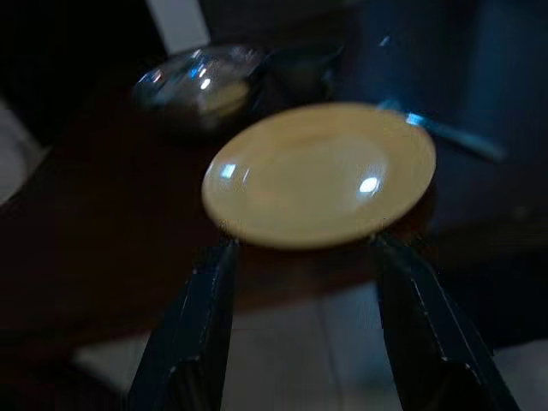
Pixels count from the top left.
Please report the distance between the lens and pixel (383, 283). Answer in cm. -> Roughly 9.6 centimeters
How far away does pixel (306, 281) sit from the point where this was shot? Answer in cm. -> Roughly 26.0 centimeters
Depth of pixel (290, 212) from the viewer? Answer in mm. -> Roughly 318 millimeters
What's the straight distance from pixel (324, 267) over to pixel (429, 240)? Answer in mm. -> Roughly 81 millimeters
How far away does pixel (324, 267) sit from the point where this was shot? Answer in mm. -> Roughly 264 millimeters
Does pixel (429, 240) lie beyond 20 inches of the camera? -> No
